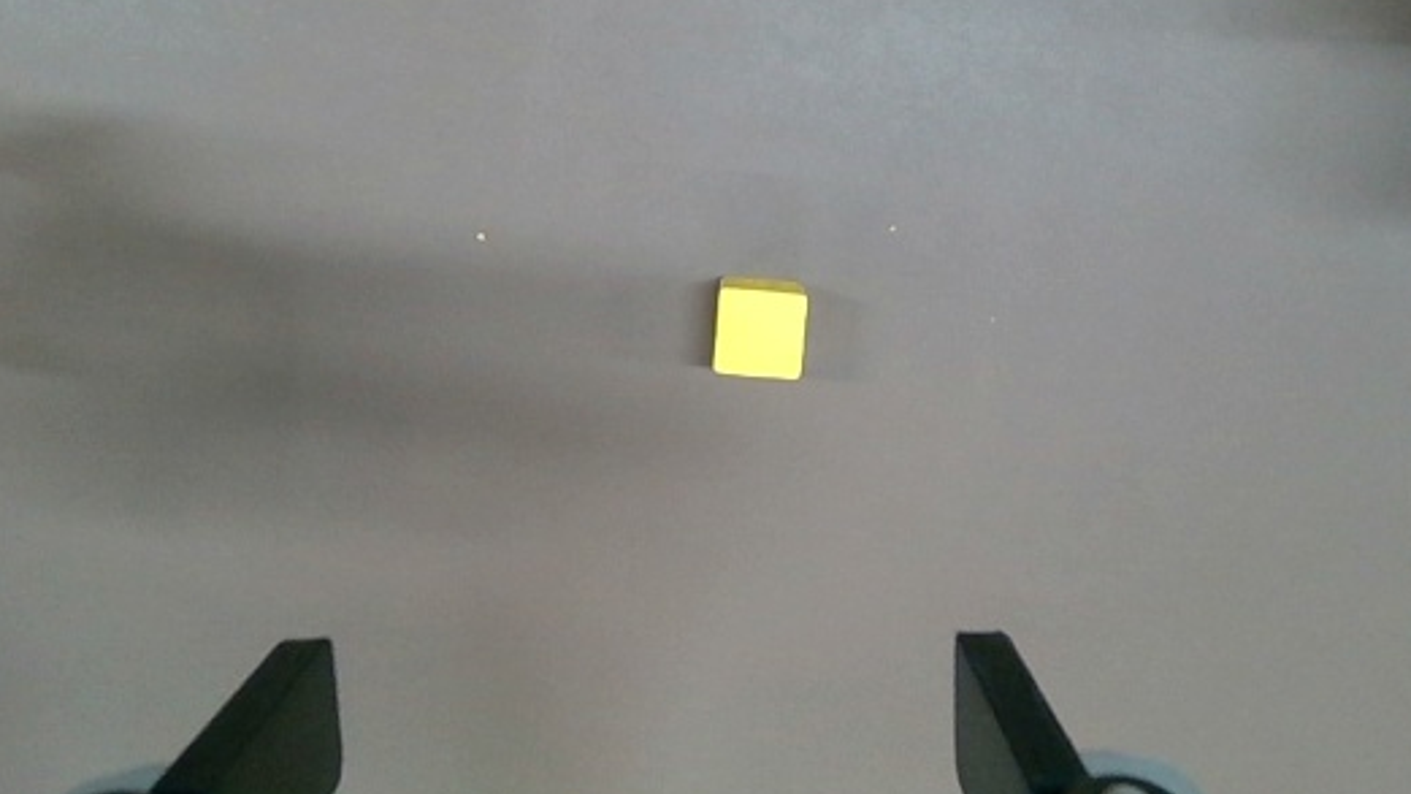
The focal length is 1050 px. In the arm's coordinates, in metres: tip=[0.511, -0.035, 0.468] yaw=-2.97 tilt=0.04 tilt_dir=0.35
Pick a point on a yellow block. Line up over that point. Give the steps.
Yellow block: pixel (759, 315)
Going straight down, the gripper lands at: (724, 274)
Gap right in the image ≈ 0.020 m
Gap up in the image ≈ -0.018 m
Image right, in the arm's axes = (cos(yaw), sin(yaw)) = (cos(-2.97), sin(-2.97)) = (-0.985, -0.171)
Image up, in the arm's axes = (-sin(yaw), cos(yaw)) = (0.171, -0.985)
Move = gap right * image right + gap up * image up = 0.020 * (-0.985, -0.171) + (-0.018) * (0.171, -0.985) = (-0.023, 0.014) m
New position = tip + move = (0.511, -0.035) + (-0.023, 0.014) = (0.488, -0.021) m
Distance to move = sqrt((-0.023)^2 + 0.014^2) = 0.027 m
Lined up before moving (within 0.02 m)? 0.027 >= 0.02, so no
